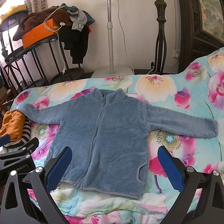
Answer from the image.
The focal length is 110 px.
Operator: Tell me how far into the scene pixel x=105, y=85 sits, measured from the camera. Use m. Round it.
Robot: 0.57 m
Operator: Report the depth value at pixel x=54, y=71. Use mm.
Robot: 1008 mm
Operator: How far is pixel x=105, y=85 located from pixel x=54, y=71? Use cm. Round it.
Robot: 81 cm
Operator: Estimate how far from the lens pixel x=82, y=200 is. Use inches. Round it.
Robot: 8 in
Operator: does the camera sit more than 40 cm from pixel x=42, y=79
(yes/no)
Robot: yes
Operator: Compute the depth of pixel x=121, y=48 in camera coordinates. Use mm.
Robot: 838 mm
